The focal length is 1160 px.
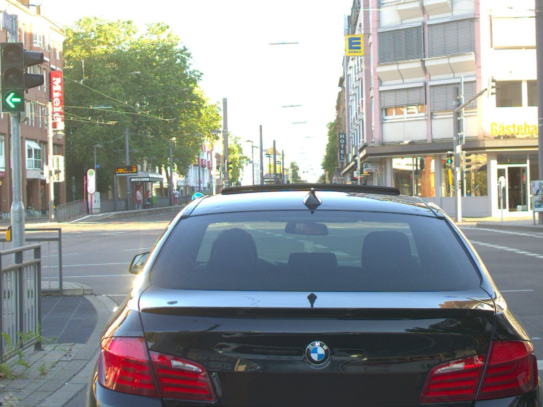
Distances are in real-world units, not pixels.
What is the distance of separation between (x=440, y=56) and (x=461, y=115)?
3137mm

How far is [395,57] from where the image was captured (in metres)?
60.5

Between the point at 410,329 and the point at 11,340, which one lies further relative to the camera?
the point at 11,340

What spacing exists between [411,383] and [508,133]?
176 feet

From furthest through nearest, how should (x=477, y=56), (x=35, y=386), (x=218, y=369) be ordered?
(x=477, y=56), (x=35, y=386), (x=218, y=369)

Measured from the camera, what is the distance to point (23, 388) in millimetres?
8412

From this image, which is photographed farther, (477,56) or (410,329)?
(477,56)

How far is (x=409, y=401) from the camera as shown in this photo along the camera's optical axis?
3.90 m

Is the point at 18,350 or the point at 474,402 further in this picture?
the point at 18,350

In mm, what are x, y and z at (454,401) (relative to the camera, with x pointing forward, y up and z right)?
(3909, -660, 613)

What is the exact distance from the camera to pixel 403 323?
390 centimetres

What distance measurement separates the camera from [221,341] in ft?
13.3

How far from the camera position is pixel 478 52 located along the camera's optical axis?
5639 centimetres

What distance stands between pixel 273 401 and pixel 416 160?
67.9m

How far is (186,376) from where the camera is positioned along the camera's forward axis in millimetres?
3857

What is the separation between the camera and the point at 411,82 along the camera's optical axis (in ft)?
196

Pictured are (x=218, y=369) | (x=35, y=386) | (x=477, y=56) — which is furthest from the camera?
(x=477, y=56)

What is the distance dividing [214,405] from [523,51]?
2148 inches

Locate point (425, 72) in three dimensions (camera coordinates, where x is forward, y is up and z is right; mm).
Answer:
(58988, 6619, 7767)

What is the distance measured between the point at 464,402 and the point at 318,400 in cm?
49

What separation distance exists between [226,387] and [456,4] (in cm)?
5529

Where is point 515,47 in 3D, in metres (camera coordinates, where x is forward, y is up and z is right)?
(56.61, 7.51, 11.83)

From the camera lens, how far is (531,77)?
5631cm
